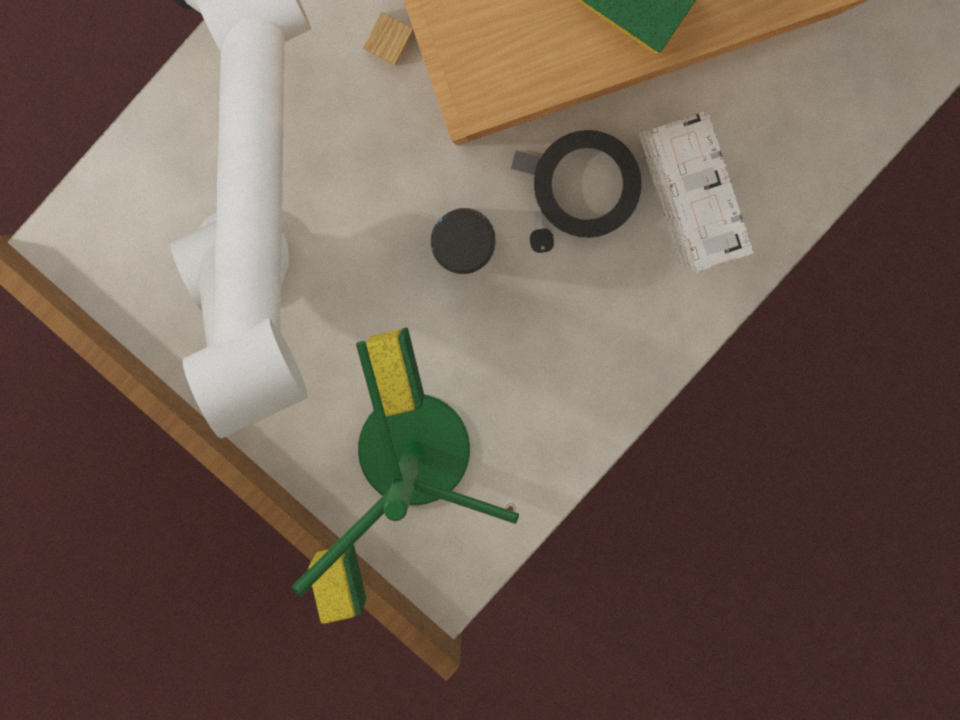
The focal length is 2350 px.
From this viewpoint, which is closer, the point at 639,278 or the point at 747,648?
the point at 639,278

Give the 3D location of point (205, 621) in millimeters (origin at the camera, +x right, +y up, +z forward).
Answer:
(-385, -366, 3290)

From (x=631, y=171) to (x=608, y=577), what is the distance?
947mm

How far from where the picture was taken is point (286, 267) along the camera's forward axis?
2.481 m

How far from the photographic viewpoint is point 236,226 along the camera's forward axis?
2144 mm

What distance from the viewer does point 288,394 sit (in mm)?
2090

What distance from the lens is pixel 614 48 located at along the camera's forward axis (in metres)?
2.166

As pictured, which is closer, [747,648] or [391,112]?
[391,112]

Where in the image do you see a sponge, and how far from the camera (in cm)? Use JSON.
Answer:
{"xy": [340, 588], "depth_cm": 227.3}

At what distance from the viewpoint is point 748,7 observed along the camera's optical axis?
2.162 meters

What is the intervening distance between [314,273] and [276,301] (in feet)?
1.255

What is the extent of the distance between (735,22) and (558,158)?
36.3cm

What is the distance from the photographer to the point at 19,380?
326.6 cm

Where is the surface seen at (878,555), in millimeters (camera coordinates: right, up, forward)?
(556, -273, 3275)

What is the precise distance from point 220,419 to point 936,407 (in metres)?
1.456

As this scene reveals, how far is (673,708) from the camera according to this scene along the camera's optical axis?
3.294 meters

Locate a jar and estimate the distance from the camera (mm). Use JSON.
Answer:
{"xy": [463, 241], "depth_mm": 2378}

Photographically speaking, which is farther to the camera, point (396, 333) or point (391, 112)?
point (391, 112)

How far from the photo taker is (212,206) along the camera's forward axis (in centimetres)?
250.9
